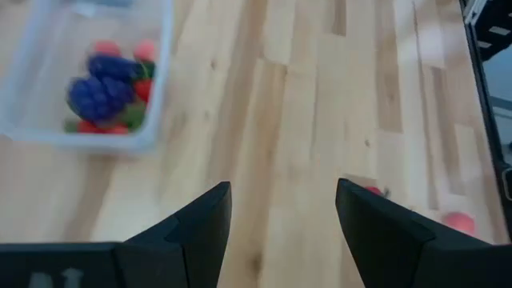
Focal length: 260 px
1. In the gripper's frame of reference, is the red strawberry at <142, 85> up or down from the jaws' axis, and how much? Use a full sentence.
The gripper's vertical error to the red strawberry at <142, 85>, expressed in its own frame, is 22 millimeters up.
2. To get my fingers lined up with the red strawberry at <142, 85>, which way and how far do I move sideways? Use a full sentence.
I need to move sideways to line up with the red strawberry at <142, 85>, and the move is 140 millimeters to the left.
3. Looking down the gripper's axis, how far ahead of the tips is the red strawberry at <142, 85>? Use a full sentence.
The forward distance from the fingertips along the gripper's pointing direction to the red strawberry at <142, 85> is 198 millimeters.
